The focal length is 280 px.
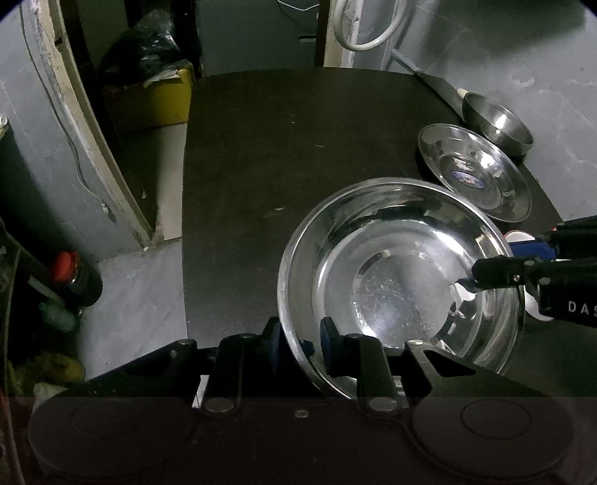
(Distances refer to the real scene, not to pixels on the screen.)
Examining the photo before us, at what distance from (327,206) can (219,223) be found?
97mm

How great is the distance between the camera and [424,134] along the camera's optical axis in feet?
0.91

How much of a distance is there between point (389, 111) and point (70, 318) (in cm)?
124.0

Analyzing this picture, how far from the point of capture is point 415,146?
0.30m

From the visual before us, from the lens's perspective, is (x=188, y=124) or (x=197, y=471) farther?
(x=188, y=124)

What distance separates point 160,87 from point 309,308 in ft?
5.29

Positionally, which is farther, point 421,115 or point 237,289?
point 421,115

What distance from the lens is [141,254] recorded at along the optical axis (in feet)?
3.41

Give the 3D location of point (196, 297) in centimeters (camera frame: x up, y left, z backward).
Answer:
(-2.8, 7.7, -19.3)

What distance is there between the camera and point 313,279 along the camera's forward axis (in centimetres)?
18.2

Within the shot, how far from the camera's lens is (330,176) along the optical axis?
26.1 centimetres

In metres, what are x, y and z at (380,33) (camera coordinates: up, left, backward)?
(0.582, -0.202, -0.523)

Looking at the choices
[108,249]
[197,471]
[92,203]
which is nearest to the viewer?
[197,471]

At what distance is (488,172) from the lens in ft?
0.95

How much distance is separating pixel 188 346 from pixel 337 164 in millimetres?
233

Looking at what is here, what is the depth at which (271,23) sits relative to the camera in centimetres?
73.6

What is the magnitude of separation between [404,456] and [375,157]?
287 mm

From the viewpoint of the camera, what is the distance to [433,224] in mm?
199

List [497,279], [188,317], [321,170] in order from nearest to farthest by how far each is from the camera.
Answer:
[497,279] < [188,317] < [321,170]

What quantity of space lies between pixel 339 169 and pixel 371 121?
0.374 feet

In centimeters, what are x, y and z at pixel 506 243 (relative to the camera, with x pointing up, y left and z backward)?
(1.1, -14.7, -16.0)

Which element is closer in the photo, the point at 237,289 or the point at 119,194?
the point at 237,289

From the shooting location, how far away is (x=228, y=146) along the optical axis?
27.5 centimetres
